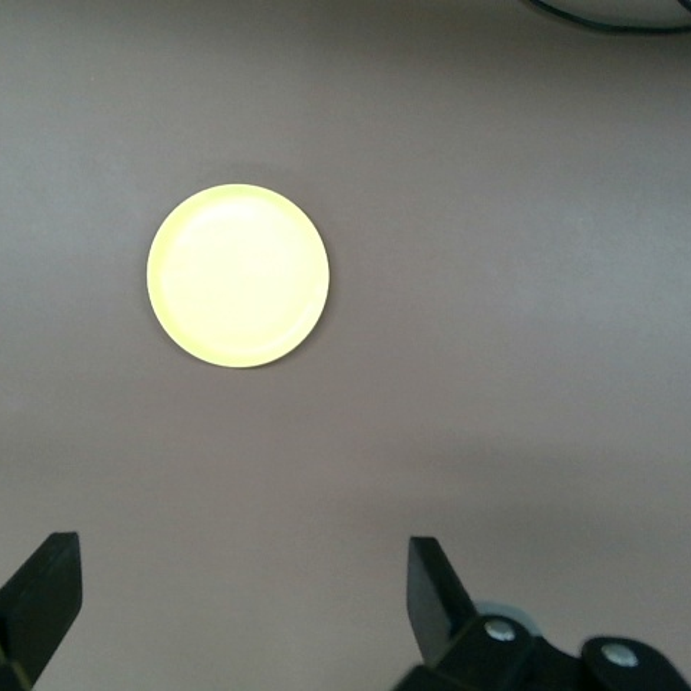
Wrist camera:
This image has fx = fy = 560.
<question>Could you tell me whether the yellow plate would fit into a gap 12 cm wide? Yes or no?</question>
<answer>no</answer>
